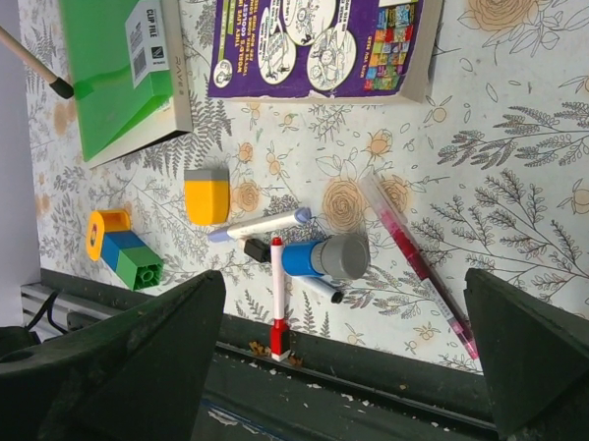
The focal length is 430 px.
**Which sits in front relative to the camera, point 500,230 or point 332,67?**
Point 500,230.

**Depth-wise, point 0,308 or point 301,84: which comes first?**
Point 301,84.

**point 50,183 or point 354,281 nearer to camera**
Point 354,281.

